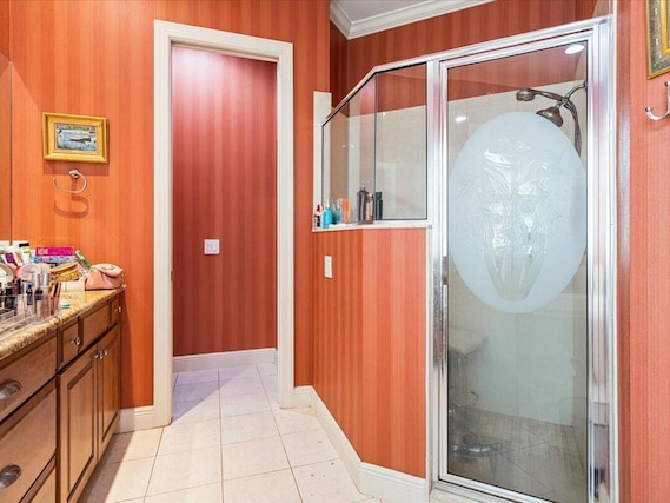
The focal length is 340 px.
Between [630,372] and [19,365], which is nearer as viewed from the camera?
[19,365]

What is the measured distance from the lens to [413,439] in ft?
5.09

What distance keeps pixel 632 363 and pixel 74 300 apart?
2296mm

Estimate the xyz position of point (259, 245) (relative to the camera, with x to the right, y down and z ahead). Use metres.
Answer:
(-0.75, -0.06, 3.39)

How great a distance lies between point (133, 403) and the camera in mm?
2185

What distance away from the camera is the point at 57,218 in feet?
6.75

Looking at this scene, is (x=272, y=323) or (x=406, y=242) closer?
(x=406, y=242)

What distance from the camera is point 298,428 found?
222 centimetres

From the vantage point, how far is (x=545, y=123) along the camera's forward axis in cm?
151

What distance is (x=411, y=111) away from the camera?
1780 millimetres

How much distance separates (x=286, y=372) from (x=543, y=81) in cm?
229

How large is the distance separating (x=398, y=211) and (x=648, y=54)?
105cm

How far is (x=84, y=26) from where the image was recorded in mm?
2085

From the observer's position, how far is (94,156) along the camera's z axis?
2.10 m

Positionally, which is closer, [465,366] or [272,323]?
[465,366]

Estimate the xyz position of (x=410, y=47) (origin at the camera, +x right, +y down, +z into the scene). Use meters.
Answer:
(0.63, -1.71, 2.85)

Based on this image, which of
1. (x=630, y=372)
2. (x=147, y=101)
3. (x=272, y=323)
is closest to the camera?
(x=630, y=372)

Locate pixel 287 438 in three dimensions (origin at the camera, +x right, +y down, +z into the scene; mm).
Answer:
(-290, 1152, 2098)

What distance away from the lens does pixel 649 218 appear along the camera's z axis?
1151 mm

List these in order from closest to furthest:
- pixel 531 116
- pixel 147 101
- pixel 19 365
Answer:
pixel 19 365
pixel 531 116
pixel 147 101

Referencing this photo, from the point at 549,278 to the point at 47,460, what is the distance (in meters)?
2.06

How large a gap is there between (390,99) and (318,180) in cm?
83

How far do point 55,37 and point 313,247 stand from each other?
79.5 inches
